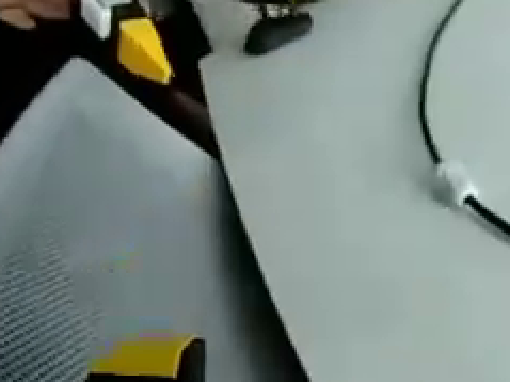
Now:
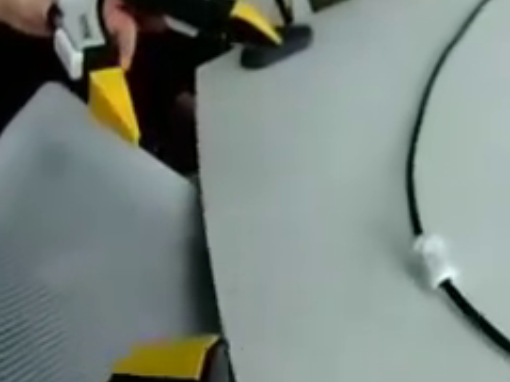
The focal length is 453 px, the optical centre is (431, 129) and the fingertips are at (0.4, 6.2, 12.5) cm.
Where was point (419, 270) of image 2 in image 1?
[443, 191]
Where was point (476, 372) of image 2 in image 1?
[504, 267]
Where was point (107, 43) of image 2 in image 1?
[134, 2]
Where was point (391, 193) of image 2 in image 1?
[407, 134]
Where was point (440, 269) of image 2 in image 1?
[463, 188]
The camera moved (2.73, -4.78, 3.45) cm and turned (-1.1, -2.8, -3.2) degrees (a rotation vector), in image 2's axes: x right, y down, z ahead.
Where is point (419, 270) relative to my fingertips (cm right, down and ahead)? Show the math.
In image 1: (443, 191)
Lens distortion: small
With the camera's turn undone = (443, 191) rotated by (1.1, 2.8, 3.2) degrees = (462, 183)
Parallax in y = 183 - 270 = -87 px
Pixels from centre = 183 - 129 = 54 px
Depth = (focal length · move down - pixels from centre · move ahead) / parallax = (453 · (-4.78) - 54 · 3.45) / (-87) = (-2165.34 - 186.3) / (-87) = -2351.64 / (-87) = 27.0 cm
Right of the camera ≈ -0.7 cm
Down from the camera ≈ 8.8 cm
Offset = (right, down, depth) - fingertips = (-0.7, 8.8, 27.0) - (0.4, 6.2, 12.5) = (-1.1, 2.6, 14.5) cm
Would closing now pinch that exact spot? no
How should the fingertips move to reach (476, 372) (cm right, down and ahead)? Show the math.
In image 1: (504, 267)
Lens distortion: too large to triangulate
Depth by eye ≈ 20.5 cm
Right of the camera ≈ 2.3 cm
Down from the camera ≈ 12.3 cm
Offset = (right, down, depth) - fingertips = (2.3, 12.3, 20.5) - (0.4, 6.2, 12.5) = (1.9, 6.1, 8.0) cm
Would closing now pinch that exact spot? no
